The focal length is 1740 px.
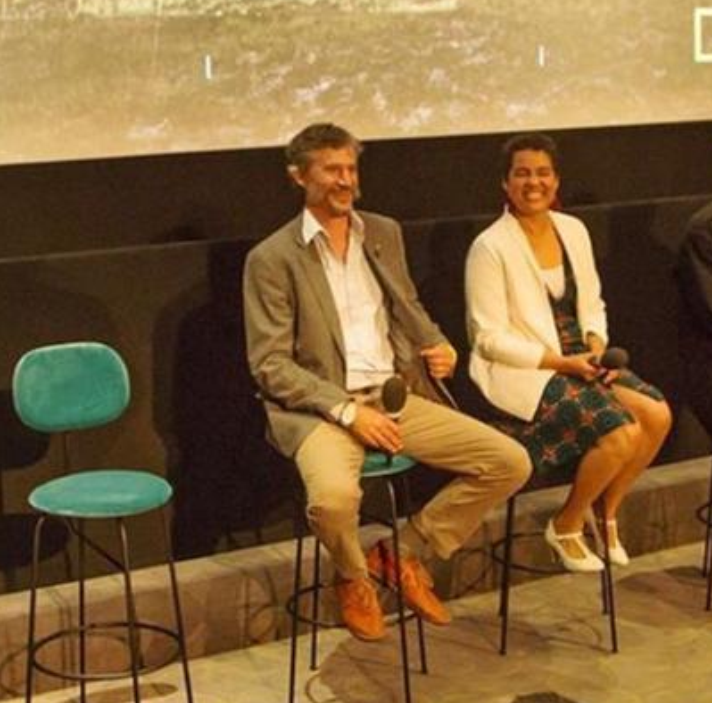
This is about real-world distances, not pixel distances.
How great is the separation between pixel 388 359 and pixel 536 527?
0.85 meters

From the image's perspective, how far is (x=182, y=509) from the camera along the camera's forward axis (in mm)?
4585

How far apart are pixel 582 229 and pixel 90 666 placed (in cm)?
163

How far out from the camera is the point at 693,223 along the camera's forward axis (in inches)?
185

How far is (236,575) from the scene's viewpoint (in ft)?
14.4

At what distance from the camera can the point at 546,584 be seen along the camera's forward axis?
4.81 m

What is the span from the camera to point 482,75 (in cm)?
530

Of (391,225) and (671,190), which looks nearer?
(391,225)

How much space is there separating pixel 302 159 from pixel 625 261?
134 centimetres

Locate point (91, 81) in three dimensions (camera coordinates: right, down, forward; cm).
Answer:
(-71, -73, 475)

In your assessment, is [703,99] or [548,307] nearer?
[548,307]

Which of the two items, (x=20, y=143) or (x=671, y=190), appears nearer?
(x=20, y=143)

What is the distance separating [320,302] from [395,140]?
1197 mm

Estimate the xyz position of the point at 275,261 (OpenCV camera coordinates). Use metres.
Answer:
(-0.19, -0.21, 4.10)

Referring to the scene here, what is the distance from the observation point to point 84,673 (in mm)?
4113

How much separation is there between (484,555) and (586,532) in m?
0.29

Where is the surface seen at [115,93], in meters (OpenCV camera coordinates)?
(-0.66, -0.70, 4.79)

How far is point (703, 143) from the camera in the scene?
5714 mm

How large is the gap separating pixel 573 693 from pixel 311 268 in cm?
115

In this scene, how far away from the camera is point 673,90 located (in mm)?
5664

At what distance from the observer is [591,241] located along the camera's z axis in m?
5.01
